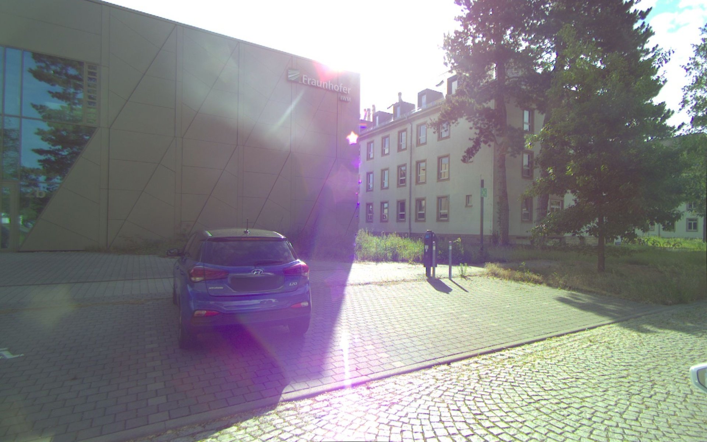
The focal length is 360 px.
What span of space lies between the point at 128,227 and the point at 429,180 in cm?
2453

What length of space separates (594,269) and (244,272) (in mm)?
11872

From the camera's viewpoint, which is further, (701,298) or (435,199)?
(435,199)

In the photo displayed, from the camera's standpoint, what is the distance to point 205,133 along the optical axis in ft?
55.9

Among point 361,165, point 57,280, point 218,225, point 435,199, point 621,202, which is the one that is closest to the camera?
point 57,280

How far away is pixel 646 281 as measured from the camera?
9337mm

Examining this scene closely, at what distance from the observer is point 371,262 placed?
44.7 ft

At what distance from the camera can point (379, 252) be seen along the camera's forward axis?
15133 millimetres

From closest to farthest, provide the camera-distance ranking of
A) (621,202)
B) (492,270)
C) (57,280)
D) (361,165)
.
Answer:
(57,280) < (621,202) < (492,270) < (361,165)

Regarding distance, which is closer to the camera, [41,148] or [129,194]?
[129,194]

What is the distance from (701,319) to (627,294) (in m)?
2.33

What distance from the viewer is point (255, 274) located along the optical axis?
14.7 feet

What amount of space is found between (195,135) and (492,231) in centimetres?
2125

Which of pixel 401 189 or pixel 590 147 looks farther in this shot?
pixel 401 189

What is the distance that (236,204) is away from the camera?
17.7m

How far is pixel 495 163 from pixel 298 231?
14259 mm

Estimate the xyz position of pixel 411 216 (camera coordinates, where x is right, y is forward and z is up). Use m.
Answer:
(5.38, 35.24, 0.68)

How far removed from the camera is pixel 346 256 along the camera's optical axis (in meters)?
14.7

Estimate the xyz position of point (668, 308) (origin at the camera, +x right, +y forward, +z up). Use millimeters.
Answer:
(6506, 7565, -1702)

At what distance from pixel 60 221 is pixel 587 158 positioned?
62.4 feet

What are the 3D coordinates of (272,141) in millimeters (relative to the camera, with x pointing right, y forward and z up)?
(-4324, 18689, 4080)

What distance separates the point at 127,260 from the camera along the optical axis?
11687 mm

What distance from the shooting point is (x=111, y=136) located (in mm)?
15100
